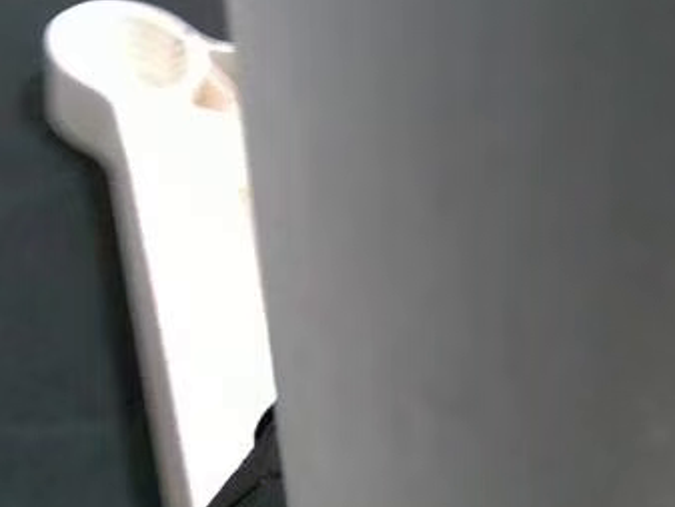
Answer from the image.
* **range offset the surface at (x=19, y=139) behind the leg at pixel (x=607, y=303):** 12 inches
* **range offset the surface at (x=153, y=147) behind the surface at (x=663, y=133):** 11 inches
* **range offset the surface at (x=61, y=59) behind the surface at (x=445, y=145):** 12 inches
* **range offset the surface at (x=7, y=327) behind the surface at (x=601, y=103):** 10 inches
